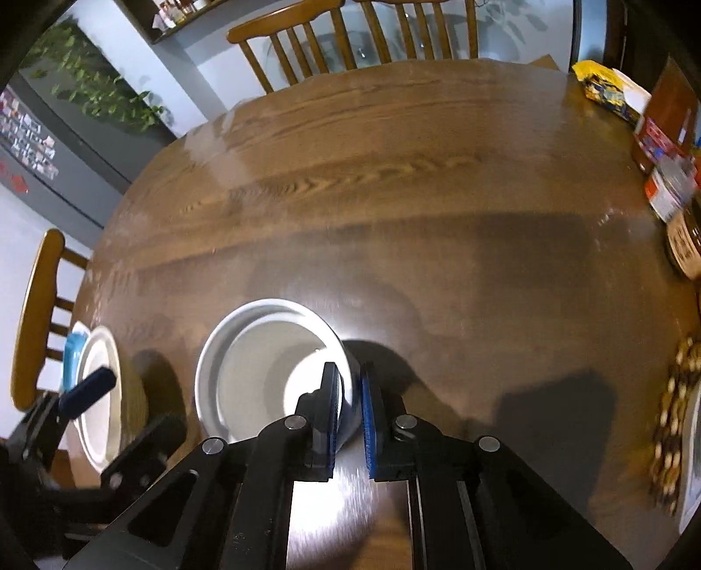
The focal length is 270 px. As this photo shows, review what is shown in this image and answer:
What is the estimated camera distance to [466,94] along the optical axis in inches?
9.04

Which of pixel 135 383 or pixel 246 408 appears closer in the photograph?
pixel 246 408

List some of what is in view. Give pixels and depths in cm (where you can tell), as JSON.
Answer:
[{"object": "beaded mat", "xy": [668, 446]}, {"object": "deep white bowl", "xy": [250, 360], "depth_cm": 14.1}]

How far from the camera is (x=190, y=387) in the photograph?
0.635ft

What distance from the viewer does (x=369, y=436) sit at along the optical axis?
76 mm

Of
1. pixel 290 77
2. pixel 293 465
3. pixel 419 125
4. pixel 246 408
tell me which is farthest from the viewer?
pixel 290 77

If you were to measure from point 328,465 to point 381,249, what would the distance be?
0.15 m

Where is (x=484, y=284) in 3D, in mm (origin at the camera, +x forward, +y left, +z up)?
(158, -88, 10)

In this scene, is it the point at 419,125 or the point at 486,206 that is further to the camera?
the point at 419,125

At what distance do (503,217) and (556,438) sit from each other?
15.7 centimetres

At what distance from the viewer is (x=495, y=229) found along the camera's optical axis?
0.17 metres

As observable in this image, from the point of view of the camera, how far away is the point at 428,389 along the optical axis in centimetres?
14.7

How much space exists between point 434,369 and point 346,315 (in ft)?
0.22

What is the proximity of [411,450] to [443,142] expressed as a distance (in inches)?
9.68

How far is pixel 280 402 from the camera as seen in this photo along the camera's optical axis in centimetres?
15.3

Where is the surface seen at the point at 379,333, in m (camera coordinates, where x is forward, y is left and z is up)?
(0.168, -0.020, -0.021)

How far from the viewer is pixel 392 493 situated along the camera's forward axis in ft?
0.43

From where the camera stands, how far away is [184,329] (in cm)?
21.6
